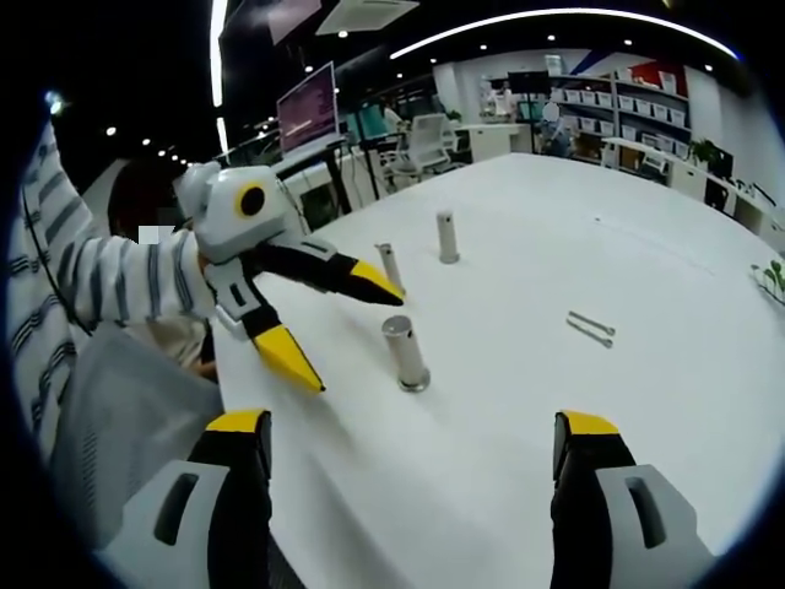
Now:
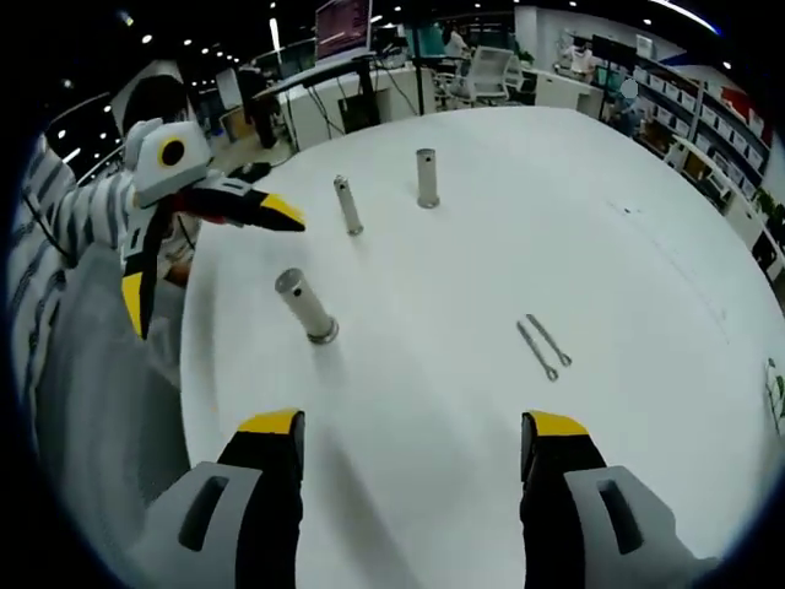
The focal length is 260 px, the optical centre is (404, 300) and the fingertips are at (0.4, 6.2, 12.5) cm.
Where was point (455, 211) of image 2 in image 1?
[475, 260]
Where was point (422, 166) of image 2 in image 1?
[443, 227]
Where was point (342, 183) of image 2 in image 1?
[388, 248]
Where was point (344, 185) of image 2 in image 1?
[389, 250]
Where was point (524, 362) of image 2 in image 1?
[583, 343]
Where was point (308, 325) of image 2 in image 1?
[407, 374]
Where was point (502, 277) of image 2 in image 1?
[537, 294]
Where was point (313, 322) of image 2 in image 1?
[415, 367]
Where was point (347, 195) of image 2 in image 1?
[392, 260]
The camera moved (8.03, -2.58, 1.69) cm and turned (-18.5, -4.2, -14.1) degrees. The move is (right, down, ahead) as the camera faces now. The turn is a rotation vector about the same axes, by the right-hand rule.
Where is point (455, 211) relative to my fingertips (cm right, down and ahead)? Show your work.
In image 1: (475, 260)
Lens distortion: small
Without the rotation = (475, 260) rotated by (18.5, 4.2, 14.1) degrees = (524, 189)
Parallax in x = 524 - 455 = 69 px
Pixels from centre = 524 - 404 = 120 px
Depth = (focal length × move right - pixels from centre × move ahead) / parallax = (260 × 8.03 - 120 × 1.69) / 69 = (2087.8 - 202.8) / 69 = 1885 / 69 = 27.3 cm
Right of the camera ≈ 5.6 cm
Down from the camera ≈ -9.8 cm
Offset = (right, down, depth) - fingertips = (5.6, -9.8, 27.3) - (0.4, 6.2, 12.5) = (5.2, -16.0, 14.8) cm
Between the fingers? no
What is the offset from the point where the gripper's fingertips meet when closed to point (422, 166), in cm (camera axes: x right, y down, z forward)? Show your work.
In image 1: (443, 227)
Lens distortion: small
Without the rotation = (443, 227) rotated by (18.5, 4.2, 14.1) degrees = (502, 139)
Parallax in x = 502 - 422 = 80 px
Pixels from centre = 502 - 404 = 98 px
Depth = (focal length × move right - pixels from centre × move ahead) / parallax = (260 × 8.03 - 98 × 1.69) / 80 = (2087.8 - 165.62) / 80 = 1922.18 / 80 = 24.0 cm
Right of the camera ≈ 1.8 cm
Down from the camera ≈ -13.6 cm
Offset = (right, down, depth) - fingertips = (1.8, -13.6, 24.0) - (0.4, 6.2, 12.5) = (1.4, -19.8, 11.5) cm
Between the fingers? no
